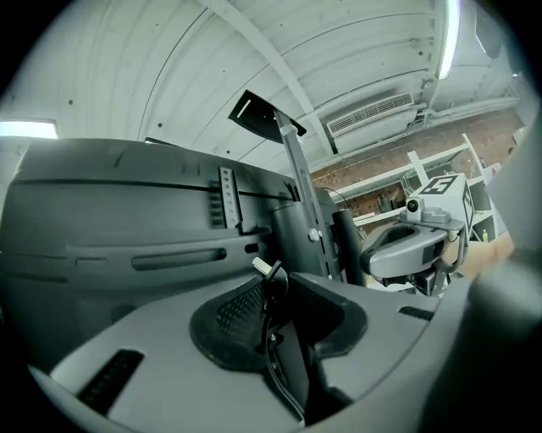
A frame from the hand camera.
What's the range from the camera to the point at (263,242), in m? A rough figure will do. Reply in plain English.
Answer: Seen from the camera, the point at (263,242) lies at a depth of 0.15 m.
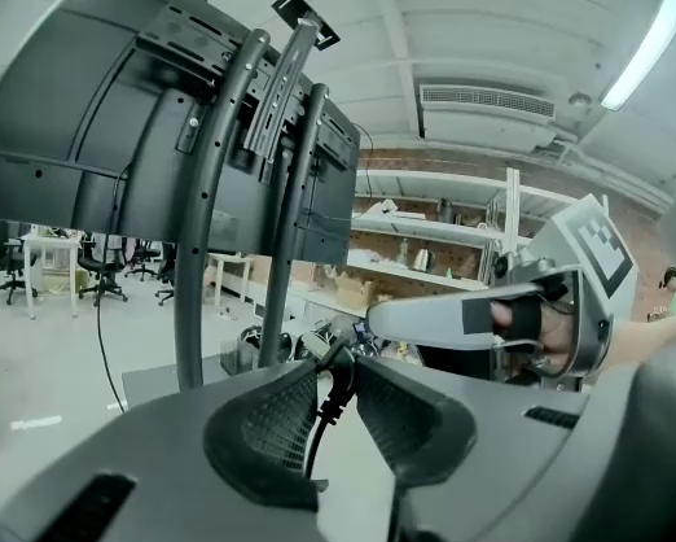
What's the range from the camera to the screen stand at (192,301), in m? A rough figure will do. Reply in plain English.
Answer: Seen from the camera, the screen stand at (192,301) lies at a depth of 0.29 m.
